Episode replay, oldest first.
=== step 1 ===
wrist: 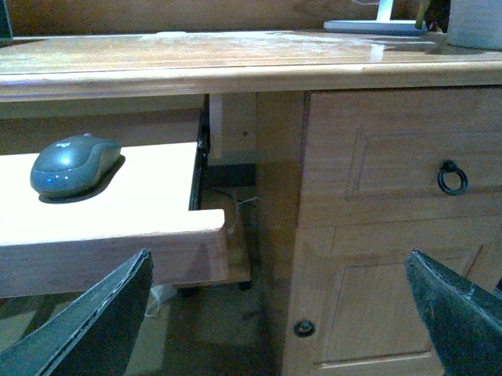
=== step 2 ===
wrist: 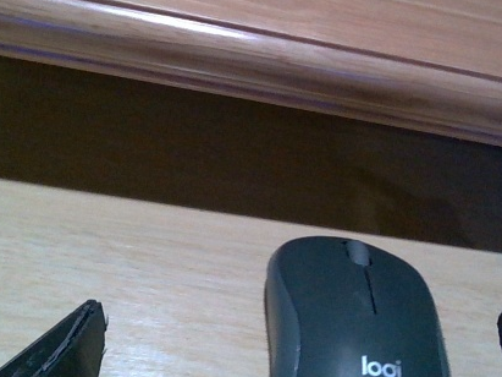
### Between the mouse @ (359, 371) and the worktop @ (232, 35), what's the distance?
0.108 m.

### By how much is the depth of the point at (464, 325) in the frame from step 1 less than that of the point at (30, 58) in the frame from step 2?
0.083 m.

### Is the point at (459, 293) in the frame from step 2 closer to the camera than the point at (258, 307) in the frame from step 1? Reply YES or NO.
YES.

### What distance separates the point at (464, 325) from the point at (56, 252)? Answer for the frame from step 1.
0.201 m.

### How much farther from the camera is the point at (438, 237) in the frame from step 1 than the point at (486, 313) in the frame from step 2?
0.288 m.

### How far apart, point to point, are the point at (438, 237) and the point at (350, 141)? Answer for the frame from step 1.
0.238 m.

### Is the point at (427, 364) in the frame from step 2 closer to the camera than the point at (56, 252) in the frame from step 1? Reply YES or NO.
YES.

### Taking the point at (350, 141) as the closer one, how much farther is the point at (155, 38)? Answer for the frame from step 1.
0.222 m.

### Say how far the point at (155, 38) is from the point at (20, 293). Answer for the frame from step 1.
0.546 m.

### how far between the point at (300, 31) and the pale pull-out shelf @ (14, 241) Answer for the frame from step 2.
0.126 m.

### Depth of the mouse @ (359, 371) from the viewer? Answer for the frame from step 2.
0.127 m.

